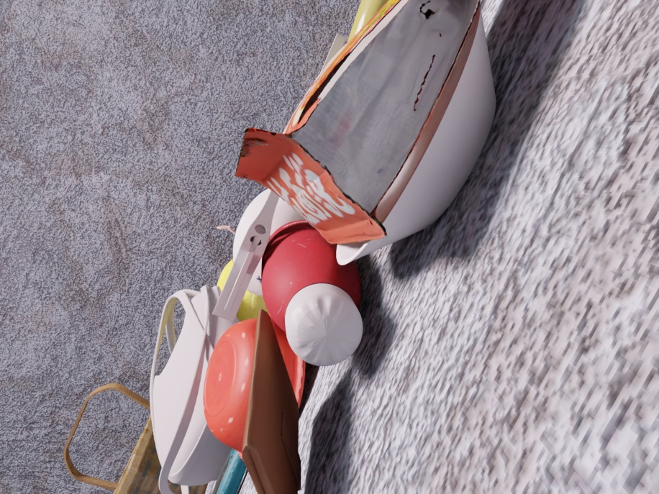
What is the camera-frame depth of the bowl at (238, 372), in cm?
54.6
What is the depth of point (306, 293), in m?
0.439
